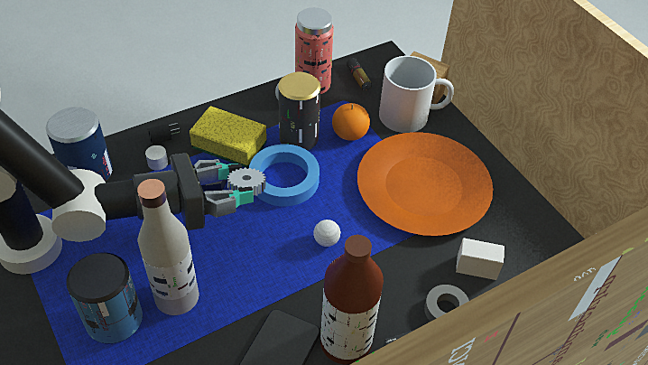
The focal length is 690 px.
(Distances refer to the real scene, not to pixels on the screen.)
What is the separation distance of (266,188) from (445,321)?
0.711m

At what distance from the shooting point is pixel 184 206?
909mm

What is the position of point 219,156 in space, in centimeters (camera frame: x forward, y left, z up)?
(113.6, 16.9, 4.2)

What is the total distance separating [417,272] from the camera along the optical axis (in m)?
1.008

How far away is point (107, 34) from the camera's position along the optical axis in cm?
233.4

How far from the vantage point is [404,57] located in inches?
46.35

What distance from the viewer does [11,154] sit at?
82.4 centimetres

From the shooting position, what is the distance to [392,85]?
1.134 metres

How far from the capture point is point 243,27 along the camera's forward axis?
7.844 feet

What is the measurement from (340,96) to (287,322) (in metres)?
0.474

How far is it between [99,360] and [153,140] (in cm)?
38.4

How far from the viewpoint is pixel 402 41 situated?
2.380 m

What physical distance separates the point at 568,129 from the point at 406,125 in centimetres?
30.1

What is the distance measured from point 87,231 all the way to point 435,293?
0.474 meters

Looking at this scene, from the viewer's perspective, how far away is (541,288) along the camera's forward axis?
39.6cm

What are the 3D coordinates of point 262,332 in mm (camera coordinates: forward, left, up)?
(927, 83, -201)

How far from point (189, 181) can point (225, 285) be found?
0.524 ft

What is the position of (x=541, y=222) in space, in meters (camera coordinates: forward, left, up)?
(1.078, -0.344, -0.063)
